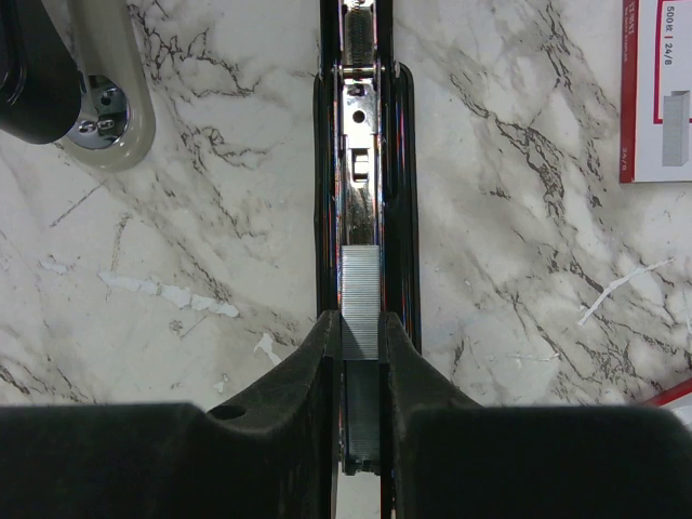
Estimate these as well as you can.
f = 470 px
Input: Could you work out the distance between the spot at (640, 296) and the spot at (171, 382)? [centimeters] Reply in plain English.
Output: About 19.3 cm.
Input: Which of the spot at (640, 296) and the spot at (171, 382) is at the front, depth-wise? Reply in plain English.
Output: The spot at (640, 296) is nearer the lens.
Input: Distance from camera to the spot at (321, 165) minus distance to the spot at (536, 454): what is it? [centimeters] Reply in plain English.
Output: I'd say 15.2 cm.
